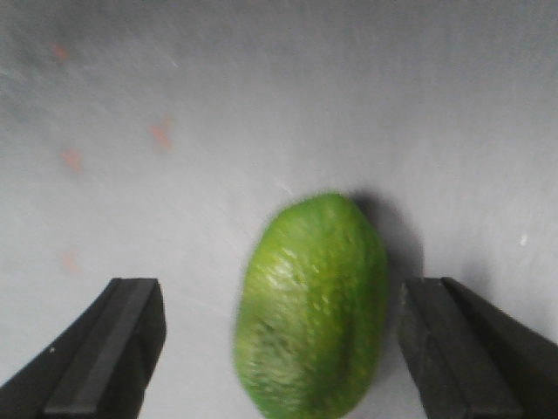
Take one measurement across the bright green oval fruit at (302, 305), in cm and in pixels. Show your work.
Actual span ≈ 4.8 cm
Endpoints: (242, 297), (383, 317)
Apparent span = sqrt((383 - 242)^2 + (317 - 297)^2) = 142 px
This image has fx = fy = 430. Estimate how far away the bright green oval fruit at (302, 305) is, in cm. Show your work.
Depth = focal length * actual span / apparent span = 430 * 4.8 / 142 = 14.5 cm
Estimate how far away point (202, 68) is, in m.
0.202
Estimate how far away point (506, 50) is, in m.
0.157
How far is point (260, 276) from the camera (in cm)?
14.3
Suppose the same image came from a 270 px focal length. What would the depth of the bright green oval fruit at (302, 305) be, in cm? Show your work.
Depth = focal length * actual span / apparent span = 270 * 4.8 / 142 = 9.1 cm
